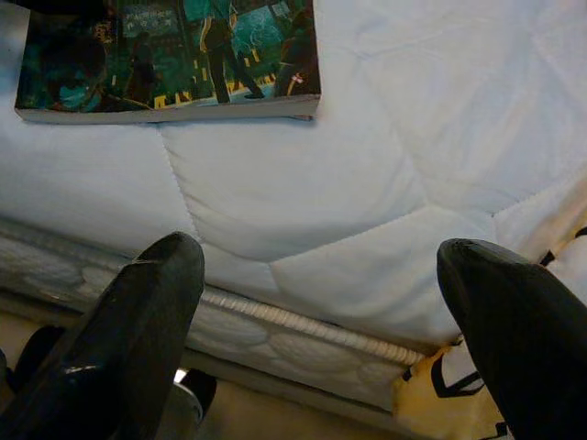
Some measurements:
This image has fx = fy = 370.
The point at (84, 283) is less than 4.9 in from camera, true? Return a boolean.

false

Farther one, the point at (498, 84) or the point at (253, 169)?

the point at (498, 84)

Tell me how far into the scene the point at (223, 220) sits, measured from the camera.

7.2 in

